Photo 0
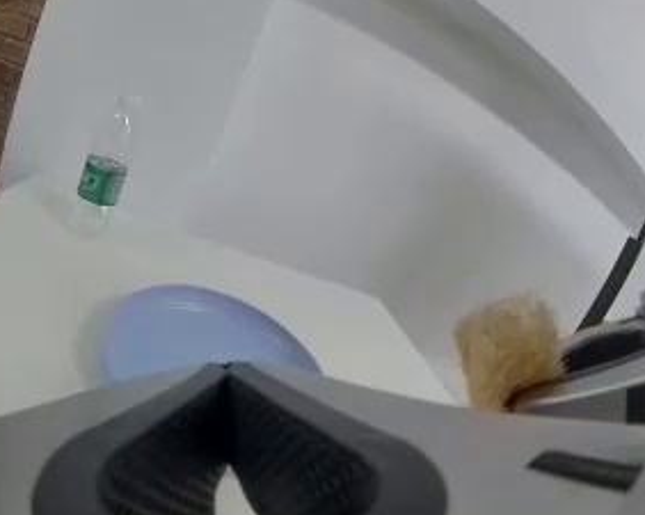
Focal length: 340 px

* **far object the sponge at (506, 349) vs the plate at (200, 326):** plate
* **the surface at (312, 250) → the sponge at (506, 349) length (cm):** 79.2
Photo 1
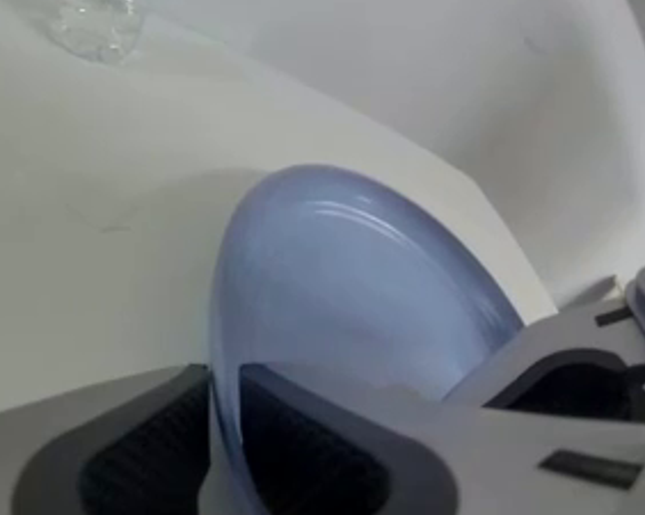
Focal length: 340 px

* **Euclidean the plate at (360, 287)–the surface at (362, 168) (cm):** 17.0
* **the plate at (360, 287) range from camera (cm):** 21.2
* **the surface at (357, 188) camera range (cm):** 22.9
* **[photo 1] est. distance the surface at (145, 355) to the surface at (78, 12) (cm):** 22.4
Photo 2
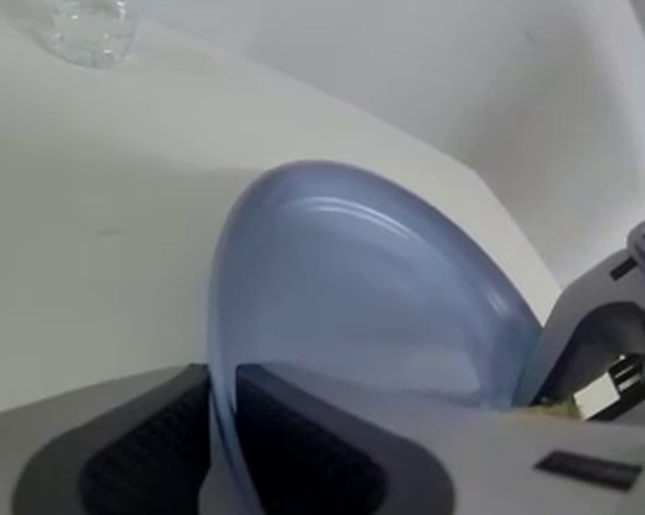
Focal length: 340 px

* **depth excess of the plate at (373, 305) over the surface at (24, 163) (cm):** 9.6
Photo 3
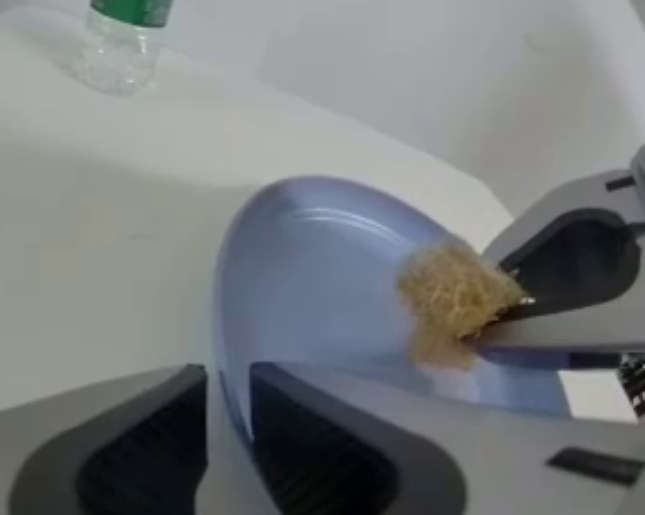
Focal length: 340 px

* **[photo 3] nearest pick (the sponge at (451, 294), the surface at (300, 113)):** sponge at (451, 294)
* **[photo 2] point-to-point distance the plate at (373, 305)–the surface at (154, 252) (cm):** 12.6
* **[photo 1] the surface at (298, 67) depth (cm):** 40.3
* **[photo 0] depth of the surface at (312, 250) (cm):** 93.5
